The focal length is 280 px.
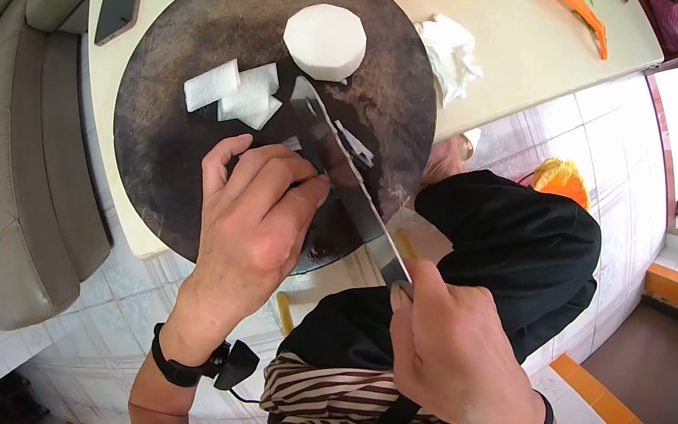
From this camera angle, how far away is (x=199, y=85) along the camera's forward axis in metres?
0.200

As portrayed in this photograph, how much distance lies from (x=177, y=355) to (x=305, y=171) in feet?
0.619

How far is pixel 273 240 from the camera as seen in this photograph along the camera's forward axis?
0.154m

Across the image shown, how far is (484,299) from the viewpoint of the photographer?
139 millimetres

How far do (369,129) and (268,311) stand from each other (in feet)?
2.296

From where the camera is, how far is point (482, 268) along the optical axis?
0.887 ft

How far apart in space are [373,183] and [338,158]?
0.034 meters

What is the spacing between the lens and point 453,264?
13.32 inches

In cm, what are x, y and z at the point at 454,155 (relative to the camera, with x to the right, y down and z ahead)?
(22.5, -10.8, 50.5)

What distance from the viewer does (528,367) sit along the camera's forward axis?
86.4cm

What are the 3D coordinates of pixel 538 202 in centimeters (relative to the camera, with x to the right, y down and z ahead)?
(23.2, -0.9, 26.7)

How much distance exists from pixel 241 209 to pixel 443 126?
0.206 meters

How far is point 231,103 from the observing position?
0.666ft

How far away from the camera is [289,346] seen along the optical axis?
342 millimetres

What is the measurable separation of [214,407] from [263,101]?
1.230m

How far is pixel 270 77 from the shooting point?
198 millimetres

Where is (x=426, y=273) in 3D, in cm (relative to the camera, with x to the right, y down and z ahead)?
(4.8, 3.4, 14.7)
